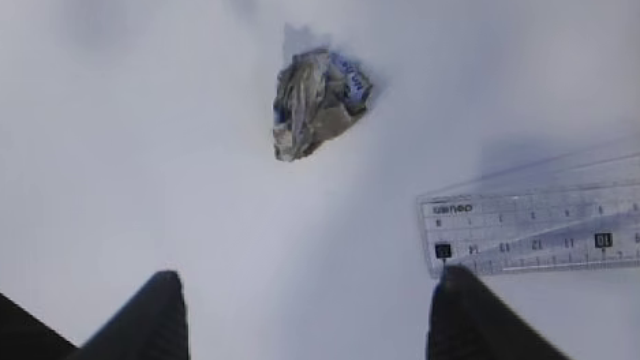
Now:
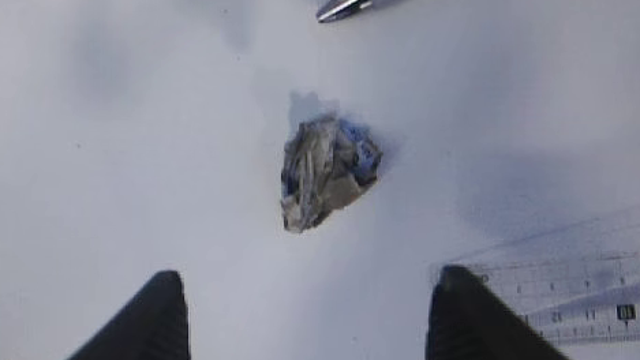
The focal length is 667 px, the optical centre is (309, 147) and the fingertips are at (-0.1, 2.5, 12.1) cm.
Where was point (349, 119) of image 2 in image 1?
[341, 52]
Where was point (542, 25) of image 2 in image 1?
out of view
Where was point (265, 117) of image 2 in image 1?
[258, 48]
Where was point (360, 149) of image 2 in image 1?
[351, 81]
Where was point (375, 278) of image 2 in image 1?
[364, 207]
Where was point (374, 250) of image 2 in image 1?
[363, 179]
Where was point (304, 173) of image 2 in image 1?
[297, 103]
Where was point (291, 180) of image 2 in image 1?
[283, 109]
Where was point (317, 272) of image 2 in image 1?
[307, 200]
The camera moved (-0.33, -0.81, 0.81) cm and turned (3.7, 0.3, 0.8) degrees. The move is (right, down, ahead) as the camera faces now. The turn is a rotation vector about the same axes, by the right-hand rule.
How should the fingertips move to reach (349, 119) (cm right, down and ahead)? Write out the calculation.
Same point in image 1: (341, 52)
Lens distortion: small
Corrected for the turn = (341, 52) rotated by (-3.7, -0.3, -0.8) degrees = (336, 95)
Parallax in y = 95 - 119 = -24 px
Pixels from centre = 95 - 147 = -52 px
Depth = (focal length × move down - pixels from centre × move ahead) / parallax = (667 × (-0.81) - (-52) × 0.81) / (-24) = (-540.27 - (-42.12)) / (-24) = -498.15 / (-24) = 20.8 cm
Right of the camera = (x - centre x) × depth / focal length = (349 - 309) × 20.8 / 667 = 1.2 cm
Down from the camera = (y - centre y) × depth / focal length = (119 - 147) × 20.8 / 667 = -0.9 cm
From the fingertips = (right, down, depth) - fingertips = (1.2, -0.9, 20.8) - (-0.1, 2.5, 12.1) = (1.3, -3.4, 8.7) cm
Would the fingertips close on that exact spot? no
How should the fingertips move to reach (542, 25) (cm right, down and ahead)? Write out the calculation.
Same point in image 1: out of view, so can't triangulate
Estimated depth ≈ 19.3 cm
Right of the camera = (x - centre x) × depth / focal length = (542 - 309) × 19.3 / 667 = 6.7 cm
Down from the camera = (y - centre y) × depth / focal length = (25 - 147) × 19.3 / 667 = -3.5 cm
From the fingertips = (right, down, depth) - fingertips = (6.7, -3.5, 19.3) - (-0.1, 2.5, 12.1) = (6.8, -6.0, 7.2) cm
Would the fingertips close on that exact spot? no
